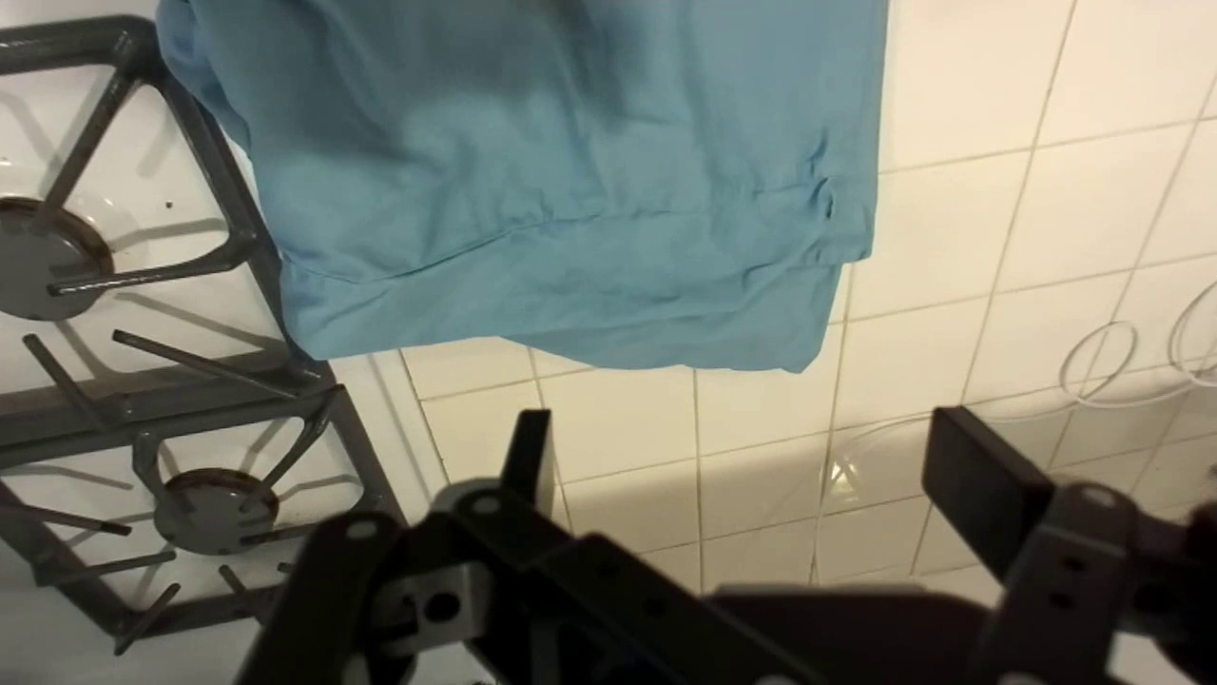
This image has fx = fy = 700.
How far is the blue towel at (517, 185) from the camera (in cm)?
35.6
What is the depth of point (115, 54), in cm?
32.3
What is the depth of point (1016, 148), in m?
0.44
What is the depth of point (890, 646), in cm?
8.6
